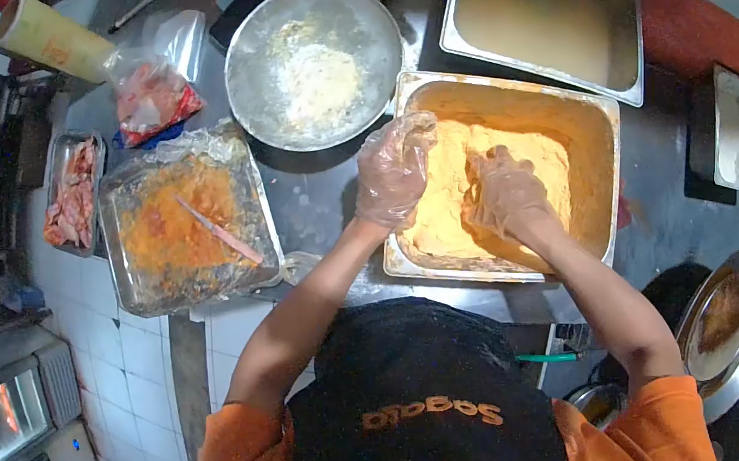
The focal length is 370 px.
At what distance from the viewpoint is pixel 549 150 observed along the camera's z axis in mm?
567

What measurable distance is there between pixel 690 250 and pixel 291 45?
3.761 ft

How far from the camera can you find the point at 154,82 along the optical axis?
21.17 inches

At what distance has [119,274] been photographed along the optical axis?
0.617m

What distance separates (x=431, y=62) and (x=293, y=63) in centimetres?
24.0

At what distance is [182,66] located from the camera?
576 millimetres

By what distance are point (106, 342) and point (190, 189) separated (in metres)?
1.613

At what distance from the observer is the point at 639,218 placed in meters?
0.786

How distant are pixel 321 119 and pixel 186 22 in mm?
345

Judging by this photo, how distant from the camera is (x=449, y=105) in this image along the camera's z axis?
556 millimetres

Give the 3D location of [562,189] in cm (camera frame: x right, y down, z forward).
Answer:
(32.3, -6.5, 56.1)

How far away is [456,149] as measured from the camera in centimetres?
57.6

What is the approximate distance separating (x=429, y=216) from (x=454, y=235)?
0.169 ft

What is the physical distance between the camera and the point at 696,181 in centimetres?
74.6

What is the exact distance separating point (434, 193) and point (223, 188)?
36.3 centimetres

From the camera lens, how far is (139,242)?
62.8 cm

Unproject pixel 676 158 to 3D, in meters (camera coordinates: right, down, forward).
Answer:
(0.857, -0.186, 0.759)

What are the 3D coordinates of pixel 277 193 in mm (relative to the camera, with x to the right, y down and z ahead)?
(-157, -60, 614)
